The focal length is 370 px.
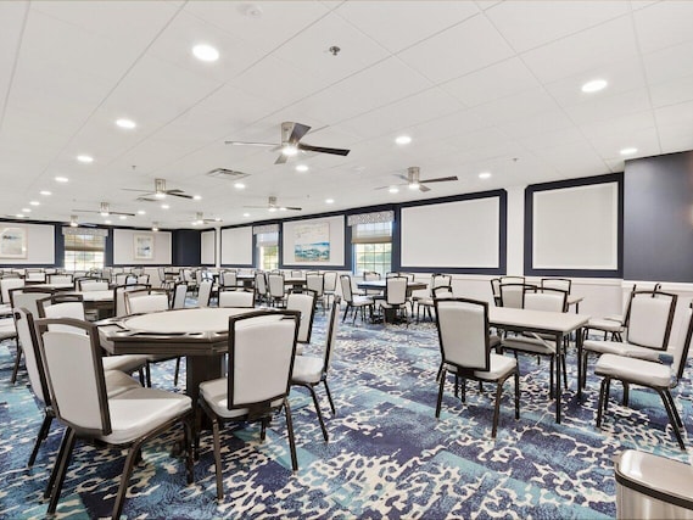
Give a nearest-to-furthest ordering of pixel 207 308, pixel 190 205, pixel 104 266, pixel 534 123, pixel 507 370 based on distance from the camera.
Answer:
pixel 507 370 < pixel 207 308 < pixel 534 123 < pixel 190 205 < pixel 104 266

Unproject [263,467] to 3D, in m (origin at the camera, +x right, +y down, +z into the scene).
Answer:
(-0.49, 1.22, 2.20)

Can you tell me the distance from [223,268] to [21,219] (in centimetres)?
702

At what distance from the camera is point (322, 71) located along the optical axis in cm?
289

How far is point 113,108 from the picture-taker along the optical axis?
141 inches

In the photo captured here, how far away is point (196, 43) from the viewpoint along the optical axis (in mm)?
2493

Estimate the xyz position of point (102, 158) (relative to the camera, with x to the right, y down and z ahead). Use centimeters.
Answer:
(-355, -147, 540)

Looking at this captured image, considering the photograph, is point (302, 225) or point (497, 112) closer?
point (497, 112)

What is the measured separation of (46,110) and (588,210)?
7927 millimetres

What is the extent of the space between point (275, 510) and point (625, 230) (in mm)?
6025

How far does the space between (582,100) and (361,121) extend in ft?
6.85

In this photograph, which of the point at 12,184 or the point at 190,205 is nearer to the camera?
the point at 12,184

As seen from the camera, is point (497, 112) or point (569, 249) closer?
point (497, 112)

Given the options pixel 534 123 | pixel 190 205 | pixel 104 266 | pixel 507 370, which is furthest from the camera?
pixel 104 266

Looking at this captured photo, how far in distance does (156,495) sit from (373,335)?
14.6 feet

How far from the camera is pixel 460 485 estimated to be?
2.06 metres

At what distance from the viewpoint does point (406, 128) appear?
4.25m

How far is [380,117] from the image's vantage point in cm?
390

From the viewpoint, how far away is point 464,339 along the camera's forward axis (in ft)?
8.85

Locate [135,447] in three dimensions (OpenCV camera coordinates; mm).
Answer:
(-969, 862, 1704)

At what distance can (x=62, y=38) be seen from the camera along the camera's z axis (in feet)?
7.91

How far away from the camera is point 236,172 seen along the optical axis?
6.30m

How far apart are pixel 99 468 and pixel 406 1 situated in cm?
321
